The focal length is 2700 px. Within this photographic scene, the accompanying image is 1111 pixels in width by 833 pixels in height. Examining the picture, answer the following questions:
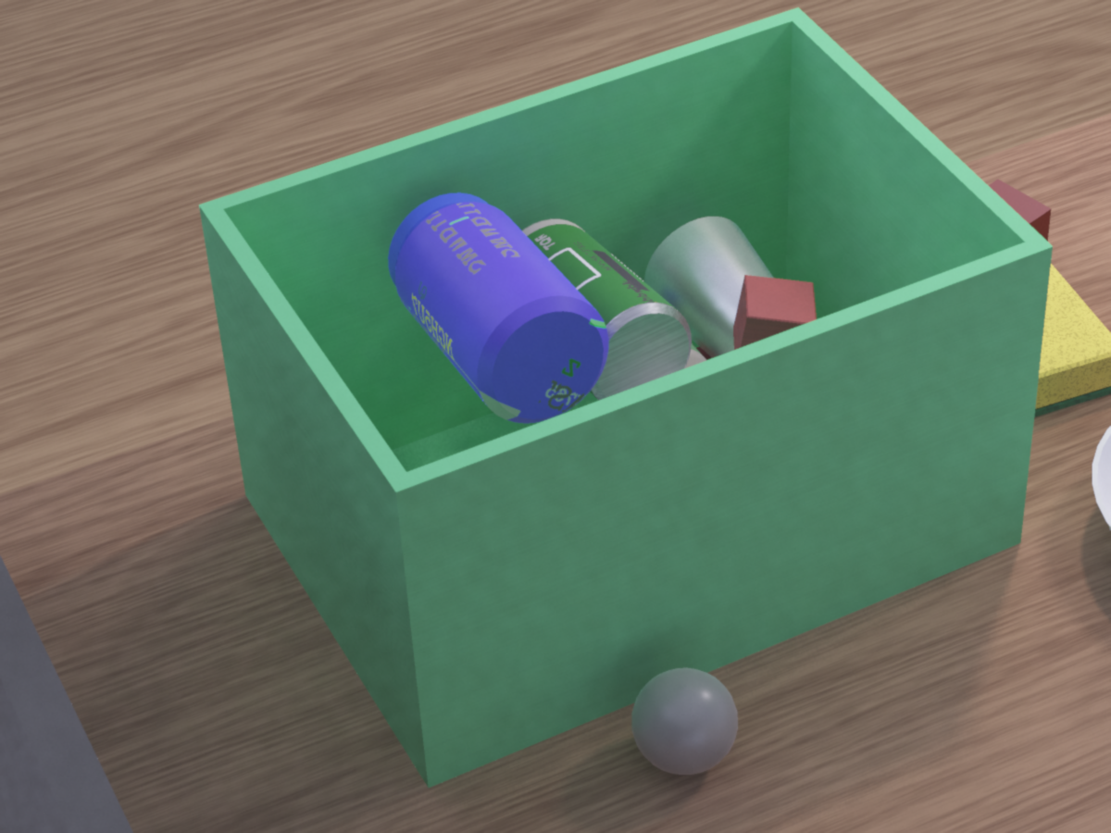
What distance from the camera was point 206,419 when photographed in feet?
9.260

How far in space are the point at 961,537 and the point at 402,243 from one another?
358 millimetres

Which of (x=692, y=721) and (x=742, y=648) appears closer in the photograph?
(x=692, y=721)

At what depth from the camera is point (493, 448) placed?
1.321 meters

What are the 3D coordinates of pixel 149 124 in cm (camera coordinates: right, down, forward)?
(-48.4, -34.8, 321.7)

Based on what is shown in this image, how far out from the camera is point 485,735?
1.444 meters

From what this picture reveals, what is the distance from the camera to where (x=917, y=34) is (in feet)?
10.803

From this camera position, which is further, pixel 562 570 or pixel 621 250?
pixel 621 250

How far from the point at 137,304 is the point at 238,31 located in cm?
53.2

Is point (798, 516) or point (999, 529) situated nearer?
point (798, 516)

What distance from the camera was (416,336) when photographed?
5.234 ft

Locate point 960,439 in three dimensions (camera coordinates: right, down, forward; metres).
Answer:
(0.222, 0.012, 1.482)

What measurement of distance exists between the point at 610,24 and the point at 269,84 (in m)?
0.427

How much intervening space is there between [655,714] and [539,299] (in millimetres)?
226

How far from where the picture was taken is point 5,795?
1.201 m

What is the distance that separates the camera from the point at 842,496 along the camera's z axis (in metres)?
1.464

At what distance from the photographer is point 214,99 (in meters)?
3.250
